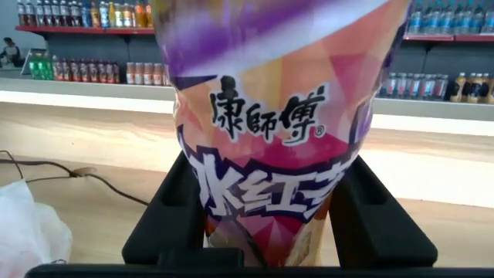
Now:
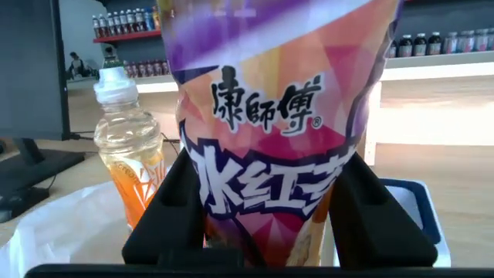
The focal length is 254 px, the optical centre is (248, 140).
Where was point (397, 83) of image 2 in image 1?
hidden
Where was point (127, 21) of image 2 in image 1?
[60, 12]
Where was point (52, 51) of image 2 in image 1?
out of view
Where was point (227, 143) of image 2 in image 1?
moved
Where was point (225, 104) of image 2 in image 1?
moved
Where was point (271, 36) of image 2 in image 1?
moved
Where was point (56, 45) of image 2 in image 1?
out of view
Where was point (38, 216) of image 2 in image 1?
out of view
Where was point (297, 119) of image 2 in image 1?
moved
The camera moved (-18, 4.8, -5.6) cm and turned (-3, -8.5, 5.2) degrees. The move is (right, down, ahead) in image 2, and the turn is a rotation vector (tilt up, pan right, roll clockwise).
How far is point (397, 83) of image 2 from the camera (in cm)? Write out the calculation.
Same point in image 1: hidden, so can't triangulate
Depth ≈ 50.2 cm
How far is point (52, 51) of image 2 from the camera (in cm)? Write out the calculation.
Same point in image 1: out of view, so can't triangulate
Depth ≈ 45.9 cm
